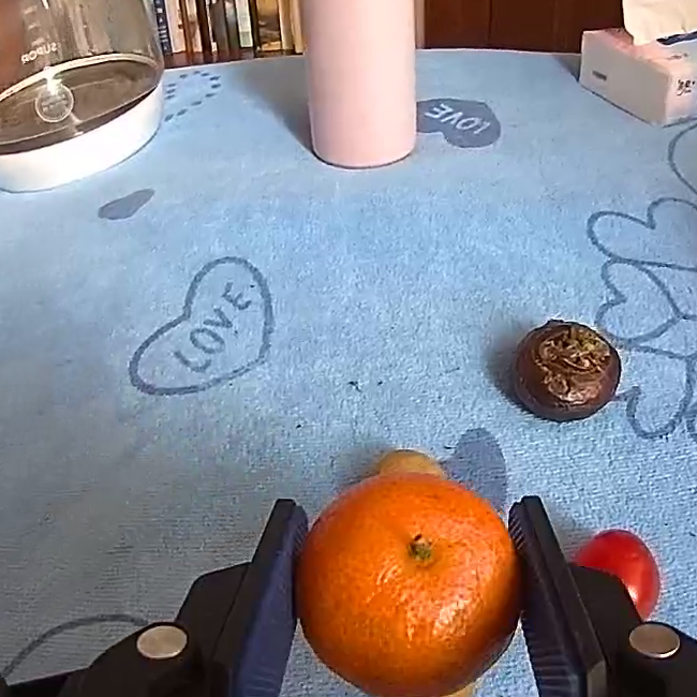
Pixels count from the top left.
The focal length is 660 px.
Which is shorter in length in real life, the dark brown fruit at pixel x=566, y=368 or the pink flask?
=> dark brown fruit
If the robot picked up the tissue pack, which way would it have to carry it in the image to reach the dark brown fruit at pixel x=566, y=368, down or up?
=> down
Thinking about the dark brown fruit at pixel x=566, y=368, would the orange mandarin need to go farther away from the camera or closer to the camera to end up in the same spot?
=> farther
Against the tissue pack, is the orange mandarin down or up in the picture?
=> down
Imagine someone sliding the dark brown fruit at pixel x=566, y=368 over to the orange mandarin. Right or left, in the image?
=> left
